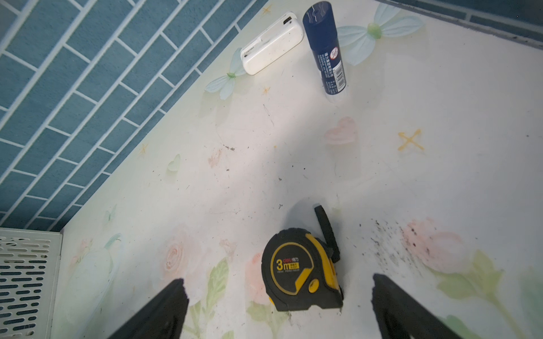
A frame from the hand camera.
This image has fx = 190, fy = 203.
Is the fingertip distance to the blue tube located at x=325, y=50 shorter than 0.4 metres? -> Yes.
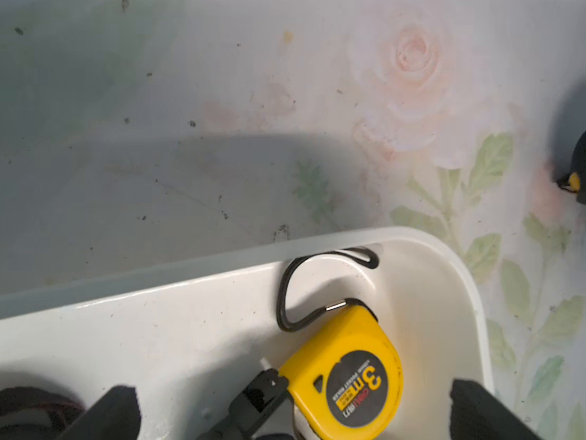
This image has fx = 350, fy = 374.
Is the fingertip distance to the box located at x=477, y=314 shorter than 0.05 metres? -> No.
